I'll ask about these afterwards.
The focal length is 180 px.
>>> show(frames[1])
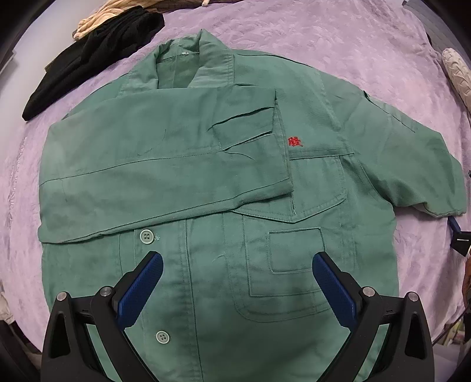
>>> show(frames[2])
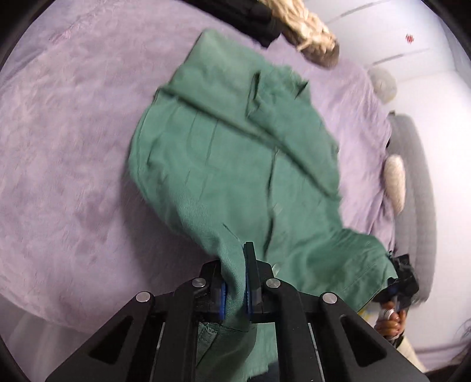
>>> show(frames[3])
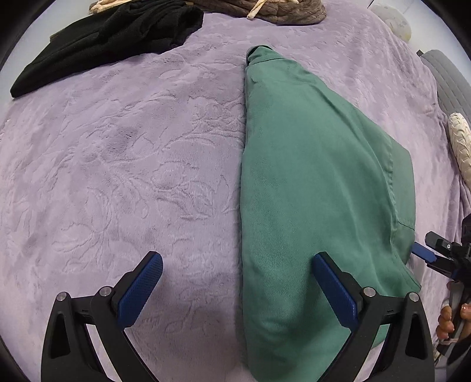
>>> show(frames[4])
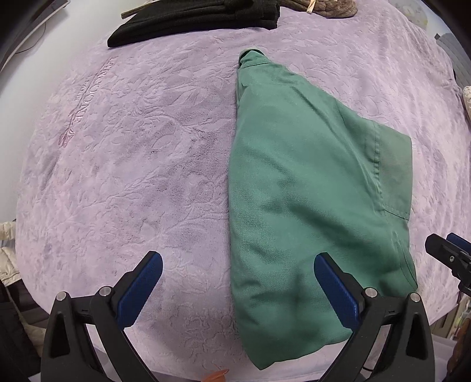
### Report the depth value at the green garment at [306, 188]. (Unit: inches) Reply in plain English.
Somewhere near 5.9 inches.

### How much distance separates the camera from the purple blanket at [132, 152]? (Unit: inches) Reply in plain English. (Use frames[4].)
8.5 inches, roughly.

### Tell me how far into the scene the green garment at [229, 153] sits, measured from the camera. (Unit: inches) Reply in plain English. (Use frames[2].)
About 11.1 inches from the camera.

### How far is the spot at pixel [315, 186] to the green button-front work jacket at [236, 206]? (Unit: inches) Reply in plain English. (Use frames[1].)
That's roughly 3.3 inches.

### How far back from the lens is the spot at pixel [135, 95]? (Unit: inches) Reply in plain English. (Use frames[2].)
It's roughly 7.8 inches from the lens.

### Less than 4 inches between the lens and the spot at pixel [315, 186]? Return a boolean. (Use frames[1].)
False

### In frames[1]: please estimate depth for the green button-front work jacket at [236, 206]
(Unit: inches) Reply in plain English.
6.7 inches from the camera.

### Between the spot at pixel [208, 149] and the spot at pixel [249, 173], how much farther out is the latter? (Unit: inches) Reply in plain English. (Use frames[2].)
Approximately 1.7 inches.

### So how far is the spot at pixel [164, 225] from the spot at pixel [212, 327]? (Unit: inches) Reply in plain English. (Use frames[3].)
About 3.9 inches, straight-line.

